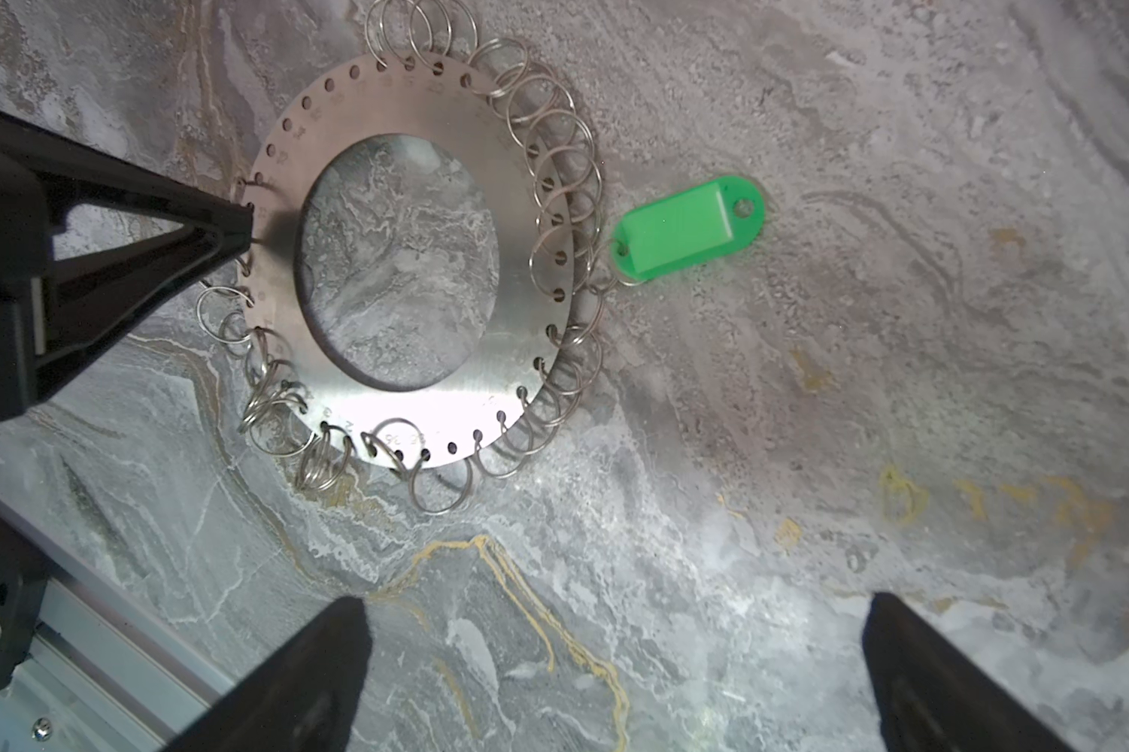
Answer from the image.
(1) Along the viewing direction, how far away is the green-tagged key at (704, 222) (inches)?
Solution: About 6.2 inches.
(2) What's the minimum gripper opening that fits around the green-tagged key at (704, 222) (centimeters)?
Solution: About 2.2 centimeters.
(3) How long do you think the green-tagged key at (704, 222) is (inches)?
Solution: About 1.9 inches.
